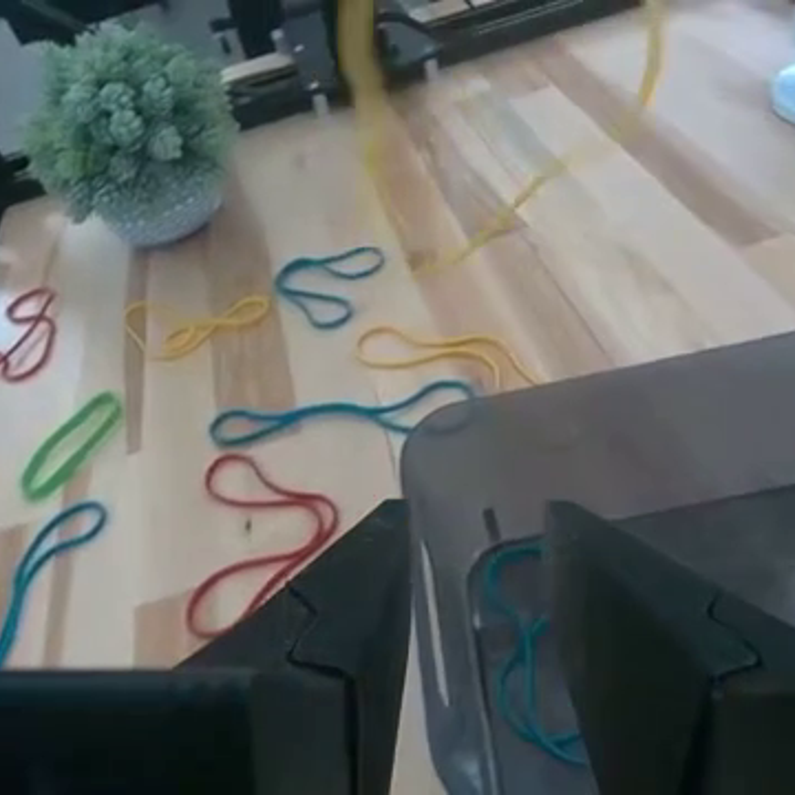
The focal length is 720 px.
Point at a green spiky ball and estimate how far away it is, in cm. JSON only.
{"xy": [133, 111], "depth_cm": 44.9}
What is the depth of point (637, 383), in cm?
25.5
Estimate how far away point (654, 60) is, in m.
0.595
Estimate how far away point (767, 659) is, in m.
0.061
